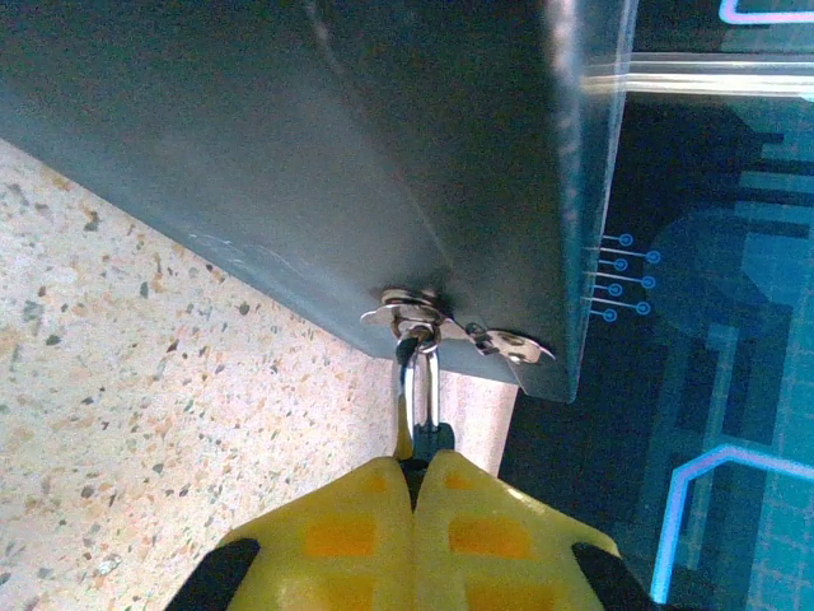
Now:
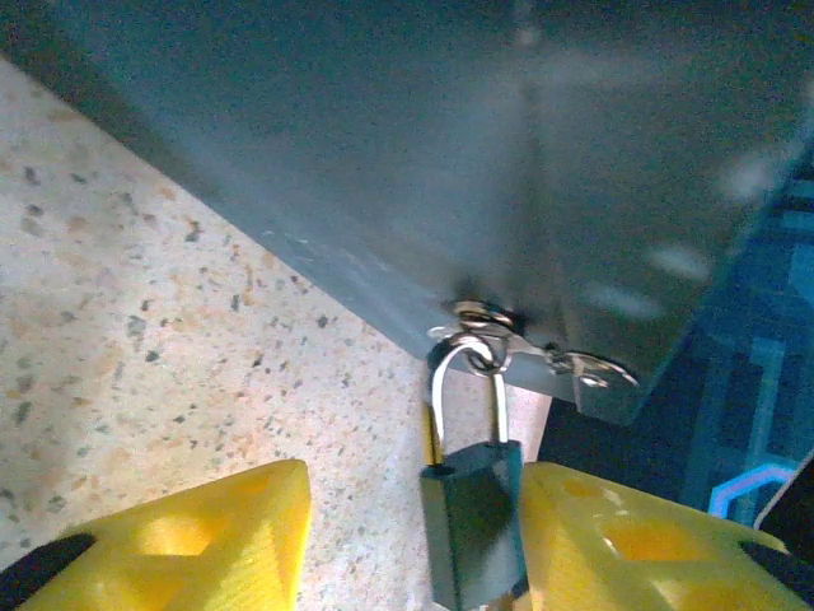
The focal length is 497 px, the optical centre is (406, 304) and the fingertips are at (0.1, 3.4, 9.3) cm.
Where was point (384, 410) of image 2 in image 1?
[321, 396]
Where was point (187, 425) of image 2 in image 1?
[96, 407]
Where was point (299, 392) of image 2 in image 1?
[221, 377]
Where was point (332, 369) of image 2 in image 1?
[258, 355]
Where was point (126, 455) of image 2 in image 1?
[29, 434]
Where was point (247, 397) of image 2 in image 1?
[163, 381]
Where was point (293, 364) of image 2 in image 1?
[213, 350]
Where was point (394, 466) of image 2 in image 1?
[337, 451]
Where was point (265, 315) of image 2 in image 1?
[178, 301]
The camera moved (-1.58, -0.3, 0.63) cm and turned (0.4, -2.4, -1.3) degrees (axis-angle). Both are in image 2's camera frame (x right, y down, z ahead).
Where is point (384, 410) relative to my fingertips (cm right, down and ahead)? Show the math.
In image 1: (321, 396)
Lens distortion: small
With the camera's turn undone = (321, 396) rotated by (-0.4, 2.4, 1.3) degrees = (340, 397)
Disparity in x = 340 − 384 = -44 px
Pixels from centre = 340 − 406 = -66 px
Depth = (focal length × move right − pixels from centre × move ahead) ÷ disparity = (497 × (-1.58) − (-66) × 0.63) ÷ (-44) = (-785.26 − (-41.58)) ÷ (-44) = -743.68 ÷ (-44) = 16.9 cm
Right of the camera = (x − centre x) × depth ÷ focal length = (384 − 406) × 16.9 ÷ 497 = -0.7 cm
Down from the camera = (y − centre y) × depth ÷ focal length = (410 − 304) × 16.9 ÷ 497 = 3.6 cm
Offset = (right, down, depth) − fingertips = (-0.7, 3.6, 16.9) − (0.1, 3.4, 9.3) = (-0.8, 0.2, 7.6) cm
Between the fingers? no
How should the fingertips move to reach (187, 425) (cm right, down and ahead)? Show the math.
In image 1: (96, 407)
Lens distortion: small
With the camera's turn undone = (96, 407) rotated by (-0.4, 2.4, 1.3) degrees = (122, 401)
Disparity in x = 122 − 187 = -65 px
Pixels from centre = 122 − 406 = -284 px
Depth = (focal length × move right − pixels from centre × move ahead) ÷ disparity = (497 × (-1.58) − (-284) × 0.63) ÷ (-65) = (-785.26 − (-178.92)) ÷ (-65) = -606.34 ÷ (-65) = 9.3 cm
Right of the camera = (x − centre x) × depth ÷ focal length = (187 − 406) × 9.3 ÷ 497 = -4.1 cm
Down from the camera = (y − centre y) × depth ÷ focal length = (425 − 304) × 9.3 ÷ 497 = 2.3 cm
Offset = (right, down, depth) − fingertips = (-4.1, 2.3, 9.3) − (0.1, 3.4, 9.3) = (-4.2, -1.1, 0.0) cm
Between the fingers? maybe
